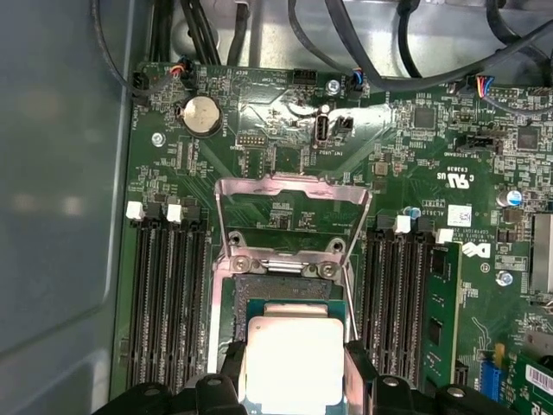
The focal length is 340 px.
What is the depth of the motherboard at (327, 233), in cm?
18.2
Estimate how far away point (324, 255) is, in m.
0.185
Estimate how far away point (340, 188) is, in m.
0.188
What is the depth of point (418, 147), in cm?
18.9
